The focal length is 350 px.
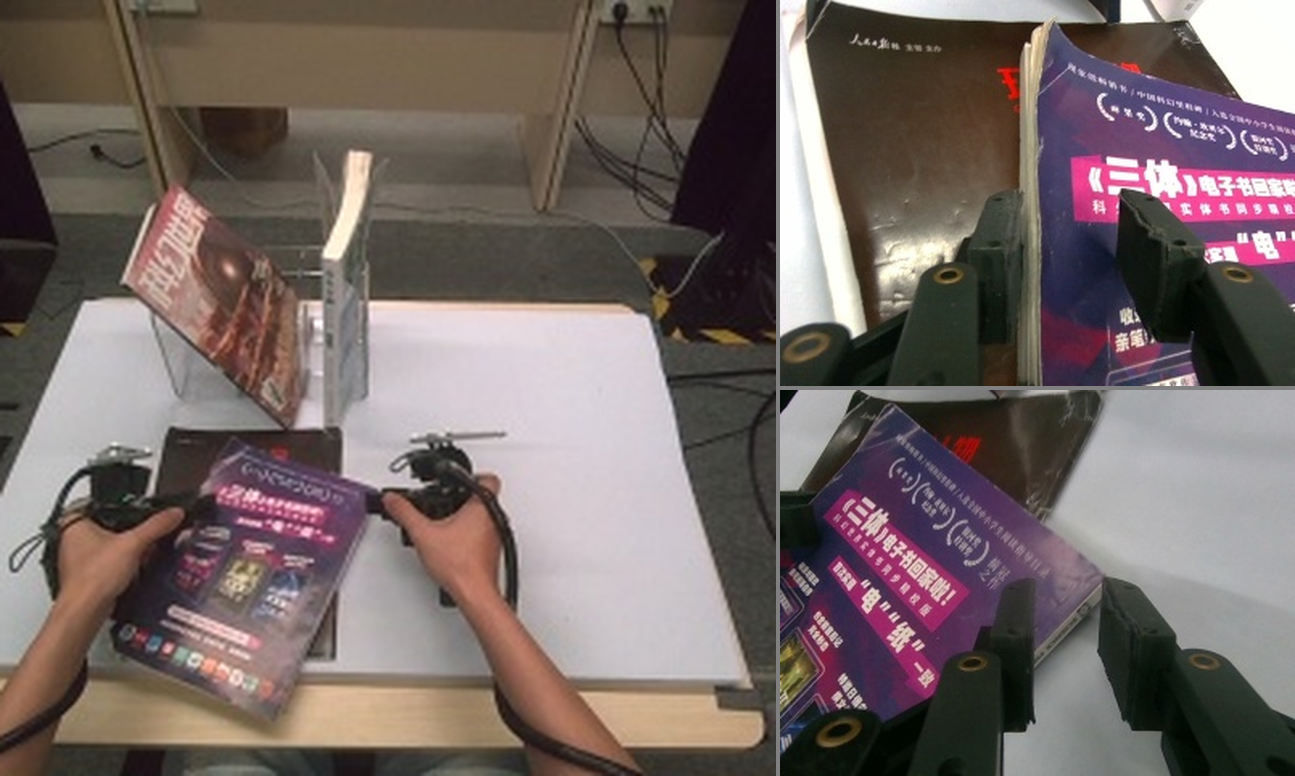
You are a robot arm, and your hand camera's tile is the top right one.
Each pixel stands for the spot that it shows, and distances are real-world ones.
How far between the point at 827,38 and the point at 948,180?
0.07m

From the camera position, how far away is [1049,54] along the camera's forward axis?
0.13 meters

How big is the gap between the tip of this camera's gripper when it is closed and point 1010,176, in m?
0.03

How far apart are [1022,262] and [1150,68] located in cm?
14.5

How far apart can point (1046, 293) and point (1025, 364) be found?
0.02 metres

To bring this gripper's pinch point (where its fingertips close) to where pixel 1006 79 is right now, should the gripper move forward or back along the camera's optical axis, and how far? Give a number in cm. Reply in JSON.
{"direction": "forward", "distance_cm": 3.0}

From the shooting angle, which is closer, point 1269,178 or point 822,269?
point 822,269

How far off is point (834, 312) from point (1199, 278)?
88 millimetres

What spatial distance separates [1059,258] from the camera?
90 millimetres

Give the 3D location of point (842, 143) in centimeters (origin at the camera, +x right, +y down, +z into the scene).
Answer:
(-5.9, -1.5, 10.6)

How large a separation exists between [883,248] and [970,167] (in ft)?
0.12

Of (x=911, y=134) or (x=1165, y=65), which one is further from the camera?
(x=1165, y=65)

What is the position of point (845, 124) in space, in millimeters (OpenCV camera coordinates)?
(-60, -21, 109)

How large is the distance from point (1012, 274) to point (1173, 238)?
0.03 metres

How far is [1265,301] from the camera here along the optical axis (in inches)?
2.22

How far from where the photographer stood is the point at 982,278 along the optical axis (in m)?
0.07

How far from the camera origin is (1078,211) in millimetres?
99

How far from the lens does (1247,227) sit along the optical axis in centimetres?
13.1

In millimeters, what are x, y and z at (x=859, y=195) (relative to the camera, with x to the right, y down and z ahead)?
(-52, 1, 102)

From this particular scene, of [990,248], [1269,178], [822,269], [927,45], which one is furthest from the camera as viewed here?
[1269,178]

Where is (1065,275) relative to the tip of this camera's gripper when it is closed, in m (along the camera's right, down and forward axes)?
(-0.004, 0.013, -0.025)

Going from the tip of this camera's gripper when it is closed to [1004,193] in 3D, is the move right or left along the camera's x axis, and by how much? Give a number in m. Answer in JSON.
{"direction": "left", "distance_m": 0.020}

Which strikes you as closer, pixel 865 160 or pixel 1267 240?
pixel 865 160

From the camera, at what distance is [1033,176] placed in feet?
0.32

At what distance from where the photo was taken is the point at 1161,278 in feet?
0.23

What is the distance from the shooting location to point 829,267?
91 millimetres

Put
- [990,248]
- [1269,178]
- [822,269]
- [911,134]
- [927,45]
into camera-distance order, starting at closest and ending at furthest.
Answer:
[990,248]
[822,269]
[911,134]
[927,45]
[1269,178]
